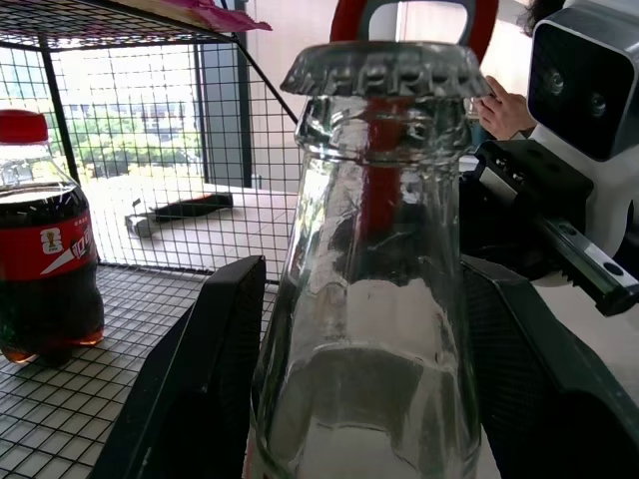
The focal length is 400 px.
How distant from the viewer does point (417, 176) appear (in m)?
0.073

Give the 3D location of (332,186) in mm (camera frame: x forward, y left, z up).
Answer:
(75, -2, 10)

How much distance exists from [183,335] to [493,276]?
0.198ft

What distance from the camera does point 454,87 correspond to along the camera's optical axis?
6.9 centimetres

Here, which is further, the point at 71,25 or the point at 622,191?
the point at 71,25

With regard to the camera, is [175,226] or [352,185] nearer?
[352,185]

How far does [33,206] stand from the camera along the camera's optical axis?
0.719ft

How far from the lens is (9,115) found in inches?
8.24

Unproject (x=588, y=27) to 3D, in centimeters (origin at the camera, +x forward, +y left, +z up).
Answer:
(11.5, -7.8, 6.3)

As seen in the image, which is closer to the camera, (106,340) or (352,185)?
(352,185)

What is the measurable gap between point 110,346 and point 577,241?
28.8 cm

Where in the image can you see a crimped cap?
(384, 68)

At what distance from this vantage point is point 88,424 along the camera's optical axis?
0.211m

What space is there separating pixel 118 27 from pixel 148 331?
8.46 inches

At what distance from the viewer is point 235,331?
0.236 feet

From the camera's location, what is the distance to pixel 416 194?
2.91 inches

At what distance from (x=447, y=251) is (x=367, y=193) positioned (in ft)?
0.063

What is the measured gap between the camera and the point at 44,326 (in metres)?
0.246
